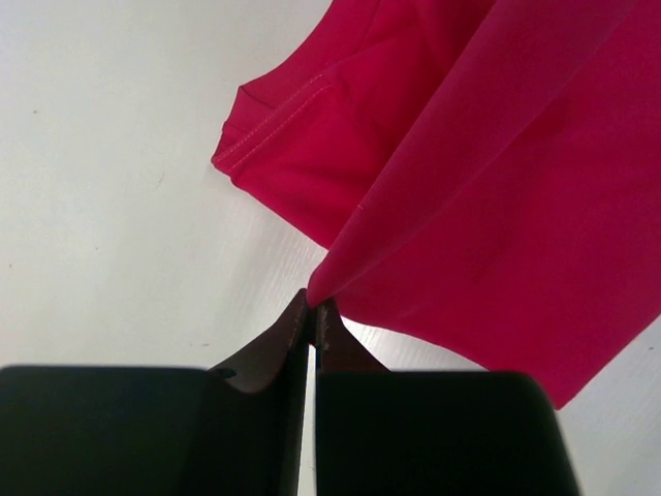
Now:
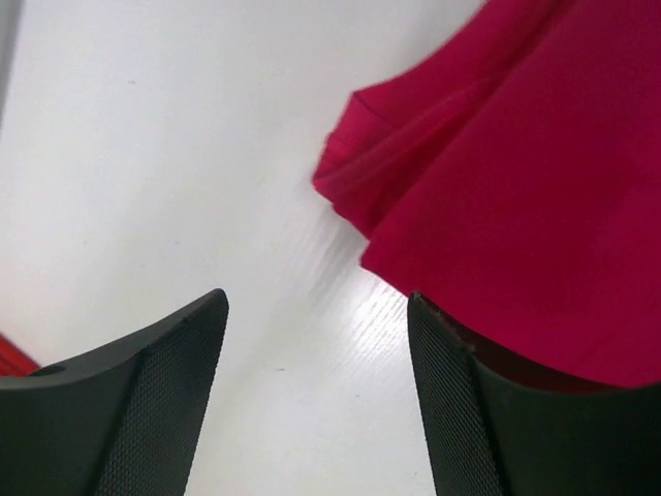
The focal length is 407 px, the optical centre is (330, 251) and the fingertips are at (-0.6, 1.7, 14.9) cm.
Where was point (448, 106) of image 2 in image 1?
[310, 88]
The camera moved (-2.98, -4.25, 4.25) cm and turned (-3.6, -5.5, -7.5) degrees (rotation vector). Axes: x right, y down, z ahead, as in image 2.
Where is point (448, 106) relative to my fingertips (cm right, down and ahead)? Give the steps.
Same point in image 1: (310, 88)
Lens distortion: small
Without the rotation = (310, 88) rotated by (3.6, 5.5, 7.5) degrees = (373, 58)
Shift in x = 373 − 448 = -75 px
Pixels from centre = 373 − 330 = 43 px
Depth = (focal length × move right − pixels from centre × move ahead) / shift = (407 × (-2.98) − 43 × 4.25) / (-75) = (-1212.86 − 182.75) / (-75) = -1395.61 / (-75) = 18.6 cm
Right of the camera = (x − centre x) × depth / focal length = (448 − 330) × 18.6 / 407 = 5.4 cm
Down from the camera = (y − centre y) × depth / focal length = (106 − 251) × 18.6 / 407 = -6.6 cm
Offset = (right, down, depth) − fingertips = (5.4, -6.6, 18.6) − (-0.6, 1.7, 14.9) = (6.0, -8.3, 3.7) cm
Would closing now pinch that exact spot? no
